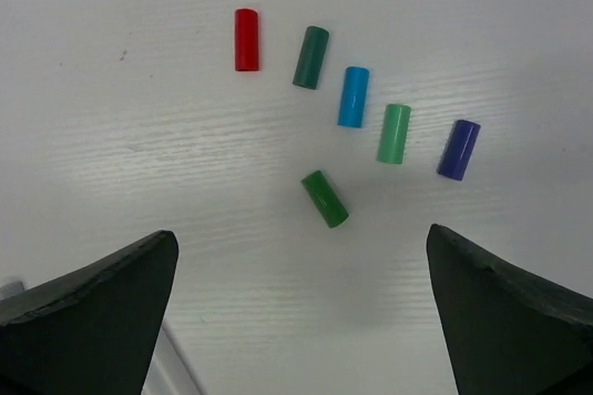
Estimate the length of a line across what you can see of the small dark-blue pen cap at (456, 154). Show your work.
Real span ≈ 3.0 cm
Endpoints: (449, 176), (468, 121)
Span in the image = √((468 - 449)² + (176 - 121)²) = 58 px
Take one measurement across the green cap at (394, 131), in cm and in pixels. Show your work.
Real span ≈ 2.9 cm
Endpoints: (389, 162), (399, 105)
Span in the image = √((399 - 389)² + (162 - 105)²) = 58 px
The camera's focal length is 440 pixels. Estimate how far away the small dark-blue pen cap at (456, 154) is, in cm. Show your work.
Distance from the camera = focal length × real span / span in the image = 440 × 3.0 / 58 = 22.8 cm
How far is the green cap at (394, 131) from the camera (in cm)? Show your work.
Distance from the camera = focal length × real span / span in the image = 440 × 2.9 / 58 = 22.0 cm
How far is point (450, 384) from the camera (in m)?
0.24
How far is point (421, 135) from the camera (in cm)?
22.9
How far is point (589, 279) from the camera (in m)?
0.23
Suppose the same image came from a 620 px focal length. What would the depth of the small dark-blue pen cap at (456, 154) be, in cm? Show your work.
Distance from the camera = focal length × real span / span in the image = 620 × 3.0 / 58 = 32.1 cm
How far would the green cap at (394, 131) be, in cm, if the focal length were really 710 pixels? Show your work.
Distance from the camera = focal length × real span / span in the image = 710 × 2.9 / 58 = 35.5 cm
